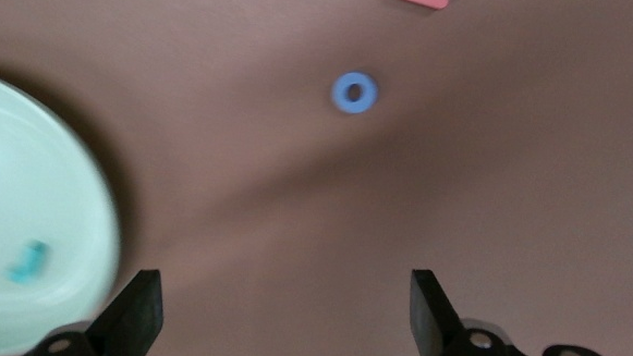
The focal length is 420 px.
[request] My fingers vs the round pale mint-green plate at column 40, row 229: how far apart, left to right?
[reply] I'd say 17.1 centimetres left.
[request] The round pale mint-green plate — depth?
[reply] The camera is 27.8 centimetres from the round pale mint-green plate.
